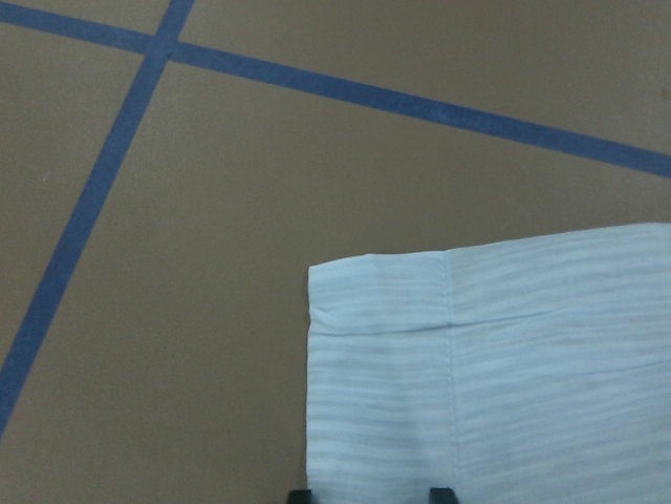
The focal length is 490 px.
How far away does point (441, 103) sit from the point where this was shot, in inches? 7.7 in.
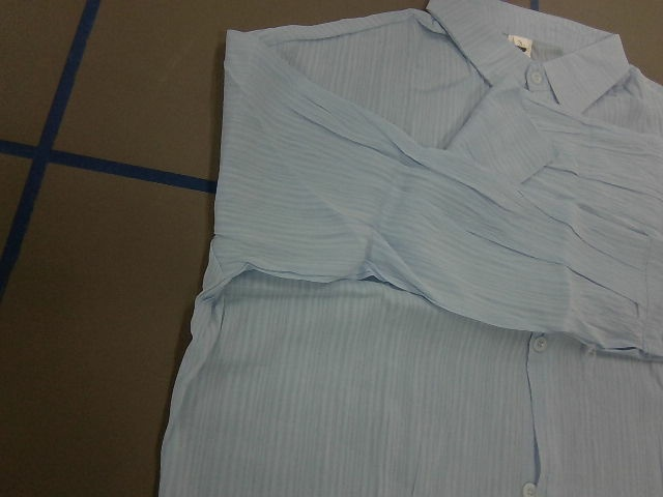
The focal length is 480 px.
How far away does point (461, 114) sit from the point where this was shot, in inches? 17.0 in.
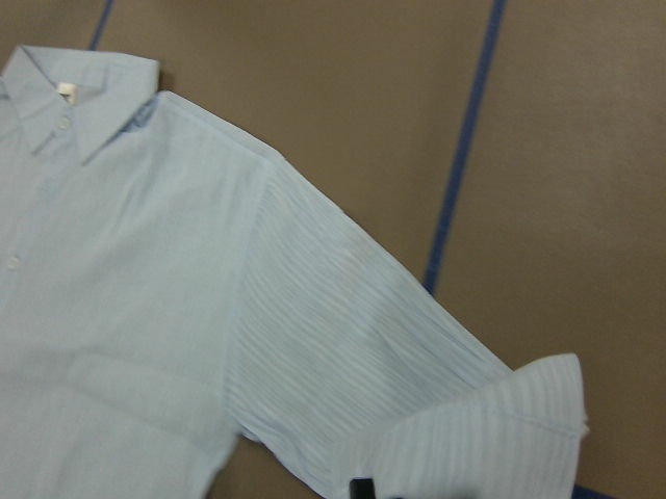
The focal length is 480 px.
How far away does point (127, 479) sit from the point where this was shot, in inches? 14.9 in.
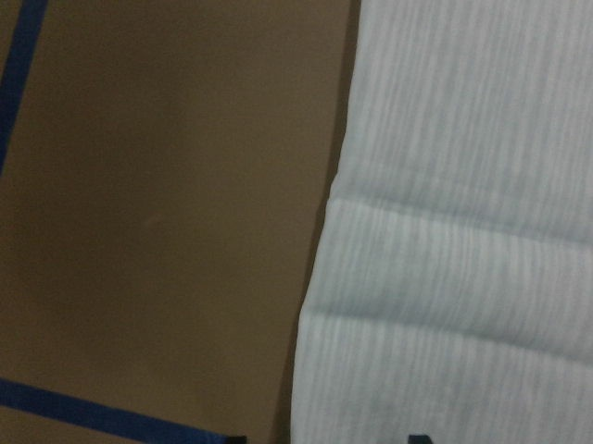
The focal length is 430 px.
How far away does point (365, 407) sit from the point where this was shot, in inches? 6.3 in.
